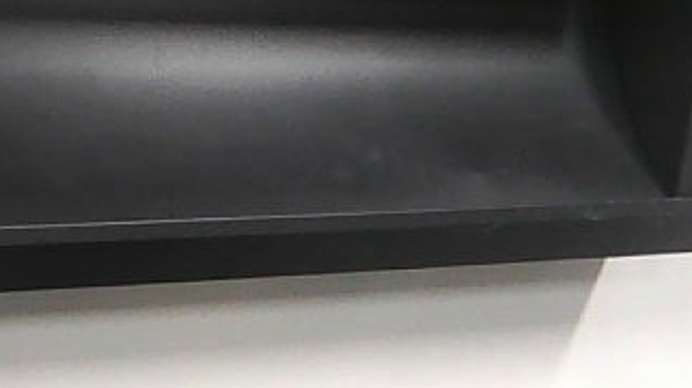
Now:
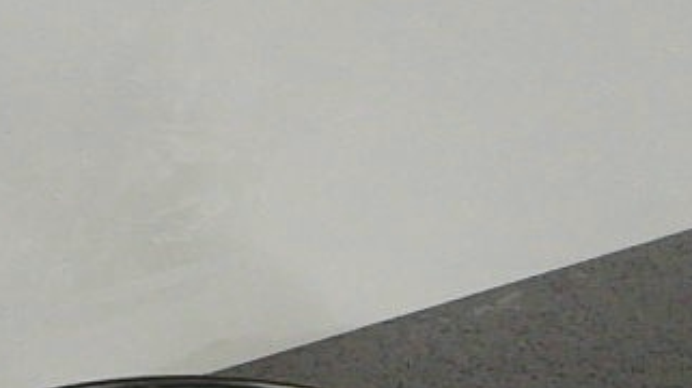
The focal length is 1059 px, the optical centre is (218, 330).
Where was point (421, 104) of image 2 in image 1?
out of view
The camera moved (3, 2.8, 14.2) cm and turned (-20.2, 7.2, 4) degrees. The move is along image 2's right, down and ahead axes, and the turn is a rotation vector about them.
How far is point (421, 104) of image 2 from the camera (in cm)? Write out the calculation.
Match in image 1: out of view, so can't triangulate
Estimated depth ≈ 40.2 cm
